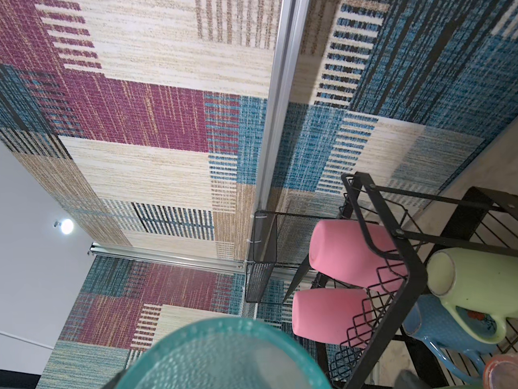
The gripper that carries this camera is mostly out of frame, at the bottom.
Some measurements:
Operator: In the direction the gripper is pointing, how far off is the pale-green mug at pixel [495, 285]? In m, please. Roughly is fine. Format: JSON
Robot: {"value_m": 0.20}
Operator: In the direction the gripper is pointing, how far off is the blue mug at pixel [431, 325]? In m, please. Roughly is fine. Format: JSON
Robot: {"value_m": 0.23}
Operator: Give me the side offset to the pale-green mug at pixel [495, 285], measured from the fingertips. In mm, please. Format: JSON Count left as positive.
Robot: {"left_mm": -277}
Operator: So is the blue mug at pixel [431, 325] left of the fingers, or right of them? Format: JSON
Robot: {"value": "right"}
